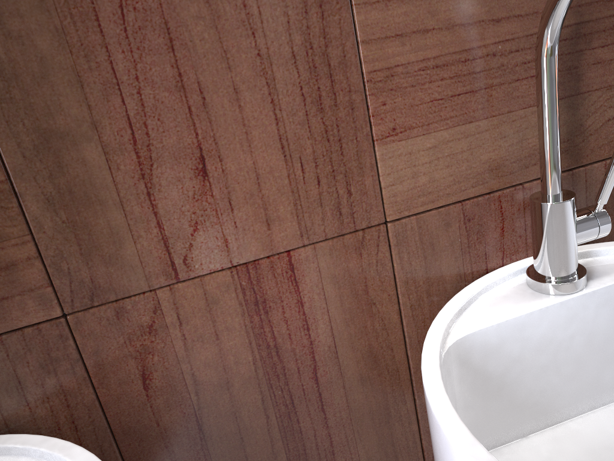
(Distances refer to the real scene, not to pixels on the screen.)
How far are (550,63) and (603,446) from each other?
372 mm

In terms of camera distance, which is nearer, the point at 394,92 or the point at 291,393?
the point at 394,92

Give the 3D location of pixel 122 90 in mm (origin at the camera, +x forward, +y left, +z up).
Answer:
(439, 153, 116)

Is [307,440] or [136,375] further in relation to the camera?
[307,440]

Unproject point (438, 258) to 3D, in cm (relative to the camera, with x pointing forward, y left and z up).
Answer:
(56, -14, -3)

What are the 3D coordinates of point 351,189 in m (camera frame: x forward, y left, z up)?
(0.52, -0.04, 0.04)

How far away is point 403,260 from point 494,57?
0.71 ft

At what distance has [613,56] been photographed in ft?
1.80

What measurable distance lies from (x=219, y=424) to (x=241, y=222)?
0.22 metres

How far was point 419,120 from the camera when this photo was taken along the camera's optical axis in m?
0.51

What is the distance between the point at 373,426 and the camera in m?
0.60

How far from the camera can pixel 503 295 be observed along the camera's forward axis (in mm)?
548

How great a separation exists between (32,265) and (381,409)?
1.28ft

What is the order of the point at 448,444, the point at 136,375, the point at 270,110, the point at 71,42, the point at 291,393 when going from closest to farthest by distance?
the point at 448,444 < the point at 71,42 < the point at 270,110 < the point at 136,375 < the point at 291,393

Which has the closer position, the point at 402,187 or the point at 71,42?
the point at 71,42

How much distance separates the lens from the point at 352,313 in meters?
0.56

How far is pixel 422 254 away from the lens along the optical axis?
56 cm

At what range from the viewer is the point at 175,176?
18.5 inches

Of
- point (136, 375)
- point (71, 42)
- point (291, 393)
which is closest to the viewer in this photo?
point (71, 42)

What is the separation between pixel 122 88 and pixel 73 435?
33 cm

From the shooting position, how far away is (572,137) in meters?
0.56

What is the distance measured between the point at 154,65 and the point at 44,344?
0.88 ft

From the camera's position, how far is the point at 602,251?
0.58 metres
